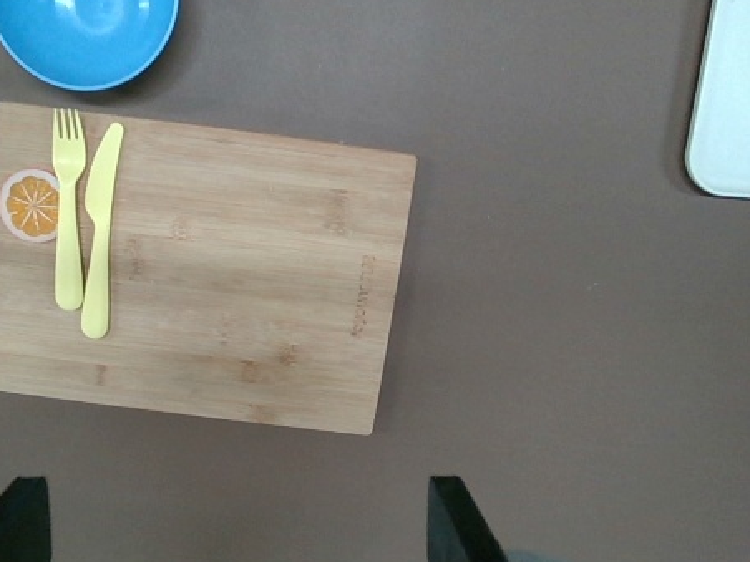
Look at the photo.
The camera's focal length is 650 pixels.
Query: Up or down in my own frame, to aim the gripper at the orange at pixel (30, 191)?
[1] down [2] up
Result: 2
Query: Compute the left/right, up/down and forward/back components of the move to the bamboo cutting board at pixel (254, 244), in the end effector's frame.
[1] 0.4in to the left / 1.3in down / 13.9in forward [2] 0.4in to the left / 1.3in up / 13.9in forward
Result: 2
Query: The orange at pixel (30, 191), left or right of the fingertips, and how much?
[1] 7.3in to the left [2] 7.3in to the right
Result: 1
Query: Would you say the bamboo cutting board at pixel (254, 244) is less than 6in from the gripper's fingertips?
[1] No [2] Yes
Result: 1
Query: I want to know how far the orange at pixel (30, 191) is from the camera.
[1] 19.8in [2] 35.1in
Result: 1
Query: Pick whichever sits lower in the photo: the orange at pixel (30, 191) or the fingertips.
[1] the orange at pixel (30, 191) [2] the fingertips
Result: 2
